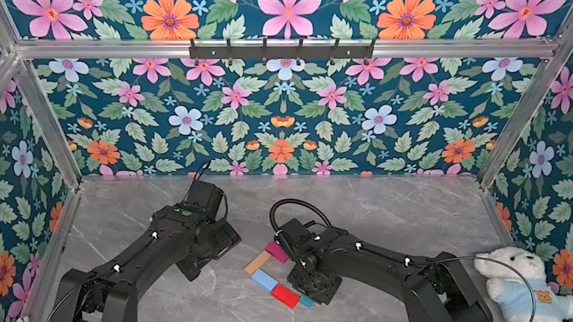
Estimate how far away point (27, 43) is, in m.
0.94
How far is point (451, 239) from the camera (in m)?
1.10
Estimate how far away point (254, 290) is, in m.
1.00
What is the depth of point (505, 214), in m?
1.18
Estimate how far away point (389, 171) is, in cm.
125.4
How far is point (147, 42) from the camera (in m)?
0.95
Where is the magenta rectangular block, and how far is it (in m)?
(273, 248), 1.062 m
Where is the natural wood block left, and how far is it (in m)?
(264, 258), 1.048 m
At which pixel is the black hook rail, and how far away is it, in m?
(300, 51), 0.939 m
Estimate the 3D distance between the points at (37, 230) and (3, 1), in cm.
52.3
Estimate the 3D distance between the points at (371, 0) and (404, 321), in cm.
65.6
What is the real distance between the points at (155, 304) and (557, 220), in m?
0.94
